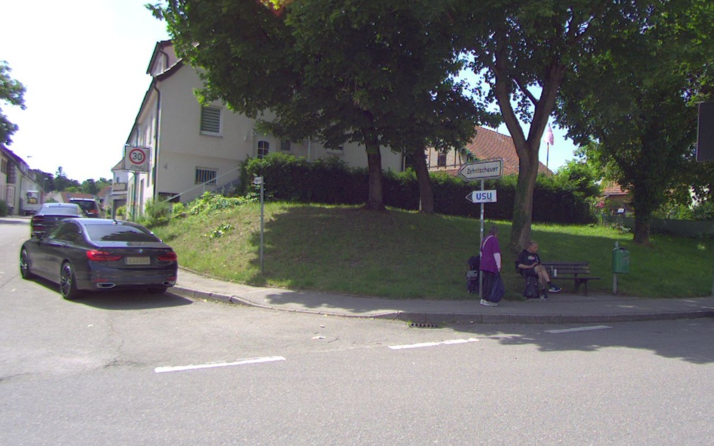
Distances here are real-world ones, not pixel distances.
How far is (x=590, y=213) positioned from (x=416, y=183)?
36.9 ft

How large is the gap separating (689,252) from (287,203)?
1468cm

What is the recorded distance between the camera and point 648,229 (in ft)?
76.7

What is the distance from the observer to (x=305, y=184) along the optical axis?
2155 centimetres

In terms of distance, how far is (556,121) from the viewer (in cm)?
2259

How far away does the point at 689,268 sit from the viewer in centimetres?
1469

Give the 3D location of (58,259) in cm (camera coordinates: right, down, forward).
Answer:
(-583, 68, 1042)

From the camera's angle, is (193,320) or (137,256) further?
(137,256)

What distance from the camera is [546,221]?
24567mm

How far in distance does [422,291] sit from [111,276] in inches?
239

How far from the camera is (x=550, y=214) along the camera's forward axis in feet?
85.3

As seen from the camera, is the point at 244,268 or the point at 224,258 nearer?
the point at 244,268

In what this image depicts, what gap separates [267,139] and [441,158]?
28.0m

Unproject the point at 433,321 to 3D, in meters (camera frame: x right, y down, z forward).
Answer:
(1.34, 1.66, 8.95)

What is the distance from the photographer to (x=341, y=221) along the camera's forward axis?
659 inches

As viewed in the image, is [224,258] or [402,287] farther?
[224,258]

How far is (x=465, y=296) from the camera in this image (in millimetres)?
10696

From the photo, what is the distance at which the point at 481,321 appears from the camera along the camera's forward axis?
8.97 m

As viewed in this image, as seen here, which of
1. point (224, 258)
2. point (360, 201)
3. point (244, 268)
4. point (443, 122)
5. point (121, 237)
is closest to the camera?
point (121, 237)

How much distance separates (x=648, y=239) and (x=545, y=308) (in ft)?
41.2

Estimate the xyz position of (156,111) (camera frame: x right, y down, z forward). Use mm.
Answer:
(-8300, -4453, 21981)

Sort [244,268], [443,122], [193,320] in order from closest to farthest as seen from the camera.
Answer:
[193,320] < [244,268] < [443,122]

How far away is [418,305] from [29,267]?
892 centimetres
